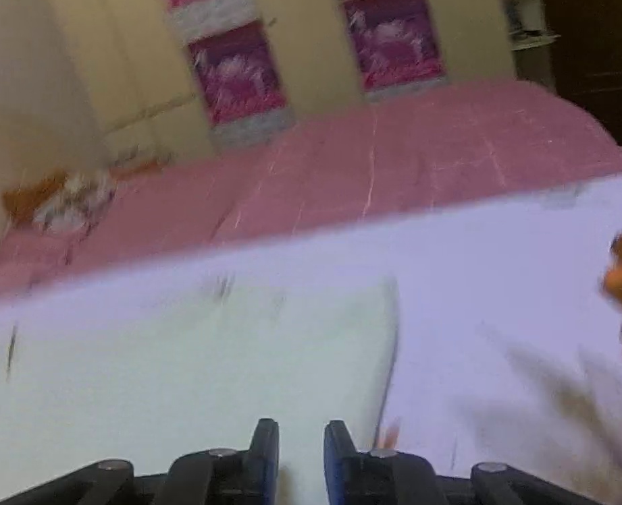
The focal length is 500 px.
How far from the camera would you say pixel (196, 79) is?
95.9 inches
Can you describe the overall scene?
This is a tilted, blurry view of what looks like a bedroom, with something pink spread across the background in front of cream-coloured cupboards or panels. A pale surface with a whitish-green cloth or sheet on it fills the foreground. Dark jaws reach in from below.
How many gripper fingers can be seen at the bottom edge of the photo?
There are two gripper fingers.
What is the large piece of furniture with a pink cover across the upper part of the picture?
A bed
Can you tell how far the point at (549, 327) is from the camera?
8.6 inches
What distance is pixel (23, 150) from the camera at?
75.2 inches
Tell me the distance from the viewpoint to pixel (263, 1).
88.2 inches
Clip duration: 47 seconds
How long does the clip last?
47 seconds
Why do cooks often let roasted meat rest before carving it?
Resting helps the meat keep more of its juices when it is cut.
